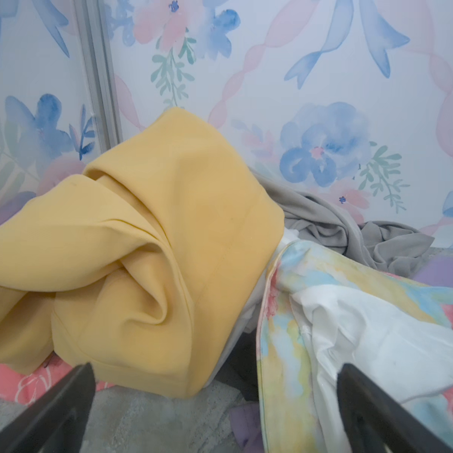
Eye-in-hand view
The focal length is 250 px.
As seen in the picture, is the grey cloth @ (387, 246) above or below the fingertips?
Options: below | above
above
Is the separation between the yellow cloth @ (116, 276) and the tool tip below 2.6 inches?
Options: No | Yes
No
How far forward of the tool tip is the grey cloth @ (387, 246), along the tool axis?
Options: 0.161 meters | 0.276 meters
0.276 meters
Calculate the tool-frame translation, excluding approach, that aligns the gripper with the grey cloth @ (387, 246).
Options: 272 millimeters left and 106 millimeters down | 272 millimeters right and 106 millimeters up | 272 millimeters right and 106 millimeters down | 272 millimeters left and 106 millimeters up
272 millimeters right and 106 millimeters down
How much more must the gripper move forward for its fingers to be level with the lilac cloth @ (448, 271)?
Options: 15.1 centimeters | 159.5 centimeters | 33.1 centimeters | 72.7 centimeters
15.1 centimeters
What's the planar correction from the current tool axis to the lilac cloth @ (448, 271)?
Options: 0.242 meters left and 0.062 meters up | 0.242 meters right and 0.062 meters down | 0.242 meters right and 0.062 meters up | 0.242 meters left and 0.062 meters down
0.242 meters right and 0.062 meters down
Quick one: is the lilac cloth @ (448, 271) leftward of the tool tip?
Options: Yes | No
No
